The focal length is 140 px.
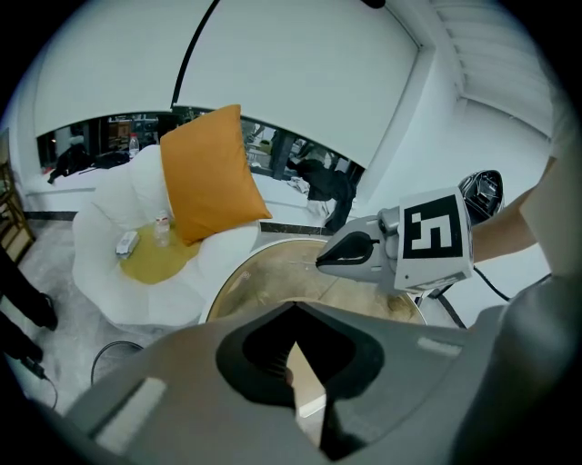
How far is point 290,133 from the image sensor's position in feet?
2.942

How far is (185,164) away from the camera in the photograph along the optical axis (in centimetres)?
40.8

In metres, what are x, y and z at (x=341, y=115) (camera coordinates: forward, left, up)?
(0.863, -0.382, 0.955)

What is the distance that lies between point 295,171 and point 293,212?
56.2cm

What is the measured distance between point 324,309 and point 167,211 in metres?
0.797

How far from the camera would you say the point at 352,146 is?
107.6 centimetres

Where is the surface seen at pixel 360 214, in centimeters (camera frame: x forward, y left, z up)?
(140.8, -73.0, 22.2)

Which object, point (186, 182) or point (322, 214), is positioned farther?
point (322, 214)

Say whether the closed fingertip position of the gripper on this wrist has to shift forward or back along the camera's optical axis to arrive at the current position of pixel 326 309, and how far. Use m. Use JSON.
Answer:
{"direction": "back", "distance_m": 0.022}

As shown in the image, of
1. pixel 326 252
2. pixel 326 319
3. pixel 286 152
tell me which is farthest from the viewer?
pixel 286 152

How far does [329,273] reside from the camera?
0.640 ft

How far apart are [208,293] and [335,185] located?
1087 millimetres

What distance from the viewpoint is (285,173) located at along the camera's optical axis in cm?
120.1

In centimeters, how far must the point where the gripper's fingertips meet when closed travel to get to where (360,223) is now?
13.1

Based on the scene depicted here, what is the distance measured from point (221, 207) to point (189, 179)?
16.8 centimetres

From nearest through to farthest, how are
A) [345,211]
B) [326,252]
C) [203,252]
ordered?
[326,252], [203,252], [345,211]

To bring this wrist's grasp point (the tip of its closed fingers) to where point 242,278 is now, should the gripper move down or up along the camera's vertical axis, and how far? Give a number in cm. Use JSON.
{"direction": "down", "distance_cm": 3.6}

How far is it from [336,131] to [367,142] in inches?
15.39

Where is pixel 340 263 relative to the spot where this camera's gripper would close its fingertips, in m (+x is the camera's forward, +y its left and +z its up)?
(0.076, -0.058, 0.013)

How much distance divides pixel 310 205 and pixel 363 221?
0.933 m

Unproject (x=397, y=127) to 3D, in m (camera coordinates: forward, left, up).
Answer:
(0.948, -1.021, 1.057)

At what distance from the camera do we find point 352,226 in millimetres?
190

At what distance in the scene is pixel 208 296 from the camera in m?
0.417

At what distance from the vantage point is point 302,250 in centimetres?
41.7

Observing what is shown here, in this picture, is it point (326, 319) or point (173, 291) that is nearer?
point (326, 319)

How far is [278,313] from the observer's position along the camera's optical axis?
8.3 cm
